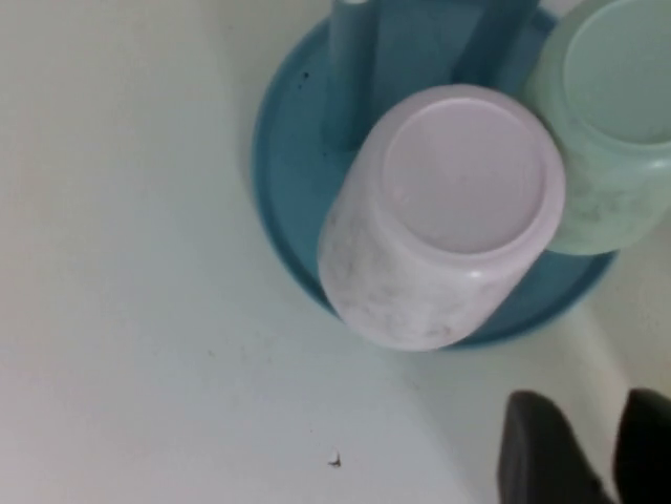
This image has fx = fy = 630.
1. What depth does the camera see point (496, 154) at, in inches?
Its depth is about 7.0 in.
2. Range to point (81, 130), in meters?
Depth: 0.335 m.
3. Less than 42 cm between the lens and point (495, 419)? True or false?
true
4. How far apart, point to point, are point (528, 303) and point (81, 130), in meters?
It comes to 0.245 m.
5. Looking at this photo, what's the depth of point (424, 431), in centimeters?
Depth: 30.3 cm.
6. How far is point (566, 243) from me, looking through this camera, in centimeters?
Roughly 22.6 cm from the viewpoint.
